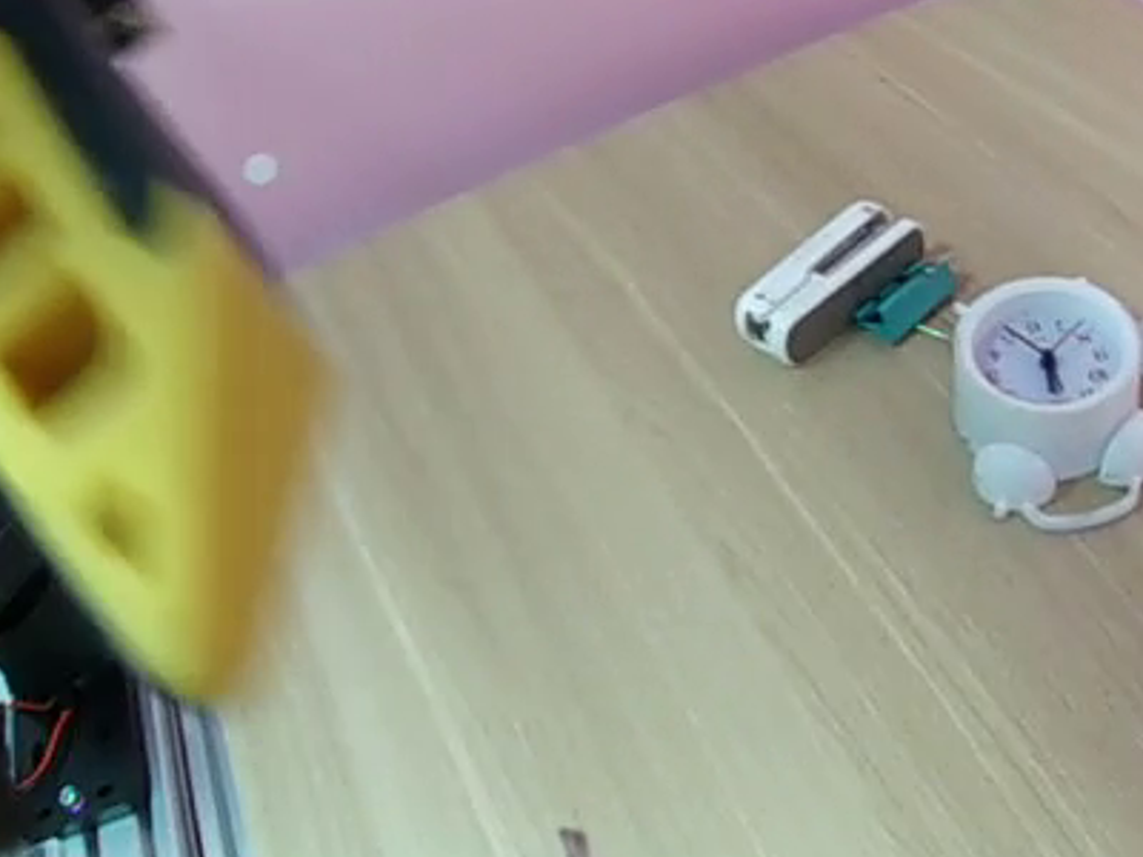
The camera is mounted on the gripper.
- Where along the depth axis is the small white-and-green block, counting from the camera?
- Roughly 57.5 cm.
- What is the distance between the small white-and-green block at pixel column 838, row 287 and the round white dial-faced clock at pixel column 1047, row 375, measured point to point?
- Roughly 11.9 cm.
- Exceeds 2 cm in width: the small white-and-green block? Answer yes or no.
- Yes.
